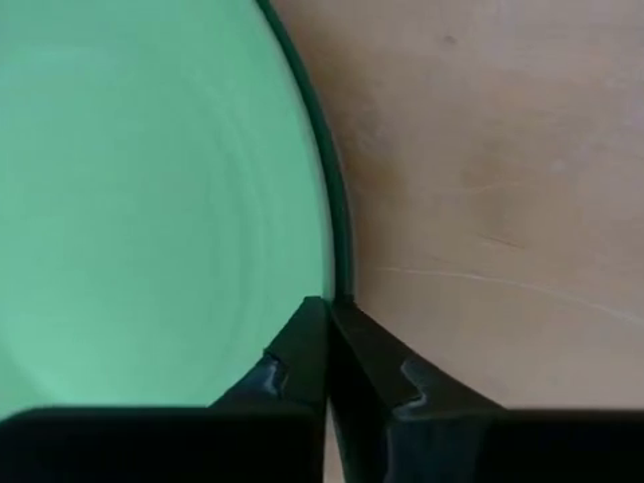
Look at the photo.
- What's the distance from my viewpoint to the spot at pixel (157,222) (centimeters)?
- I'd estimate 16.0 centimeters.
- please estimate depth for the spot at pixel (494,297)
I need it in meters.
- It's roughly 0.137 meters from the lens.
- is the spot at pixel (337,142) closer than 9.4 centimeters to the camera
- no
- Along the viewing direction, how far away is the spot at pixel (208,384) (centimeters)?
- Maybe 16.3 centimeters.
